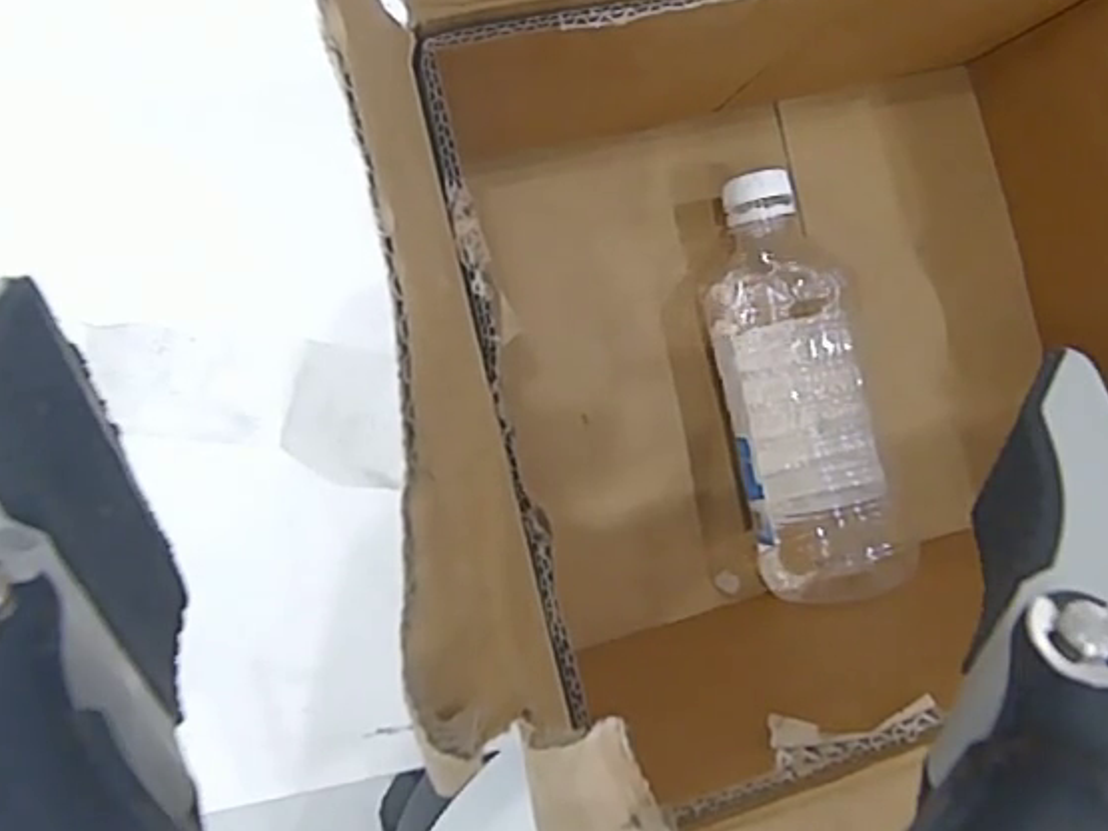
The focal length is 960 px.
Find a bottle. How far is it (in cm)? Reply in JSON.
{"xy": [815, 490], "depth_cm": 39.9}
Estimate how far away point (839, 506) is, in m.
0.400
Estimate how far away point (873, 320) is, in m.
0.461
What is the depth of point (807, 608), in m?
0.399
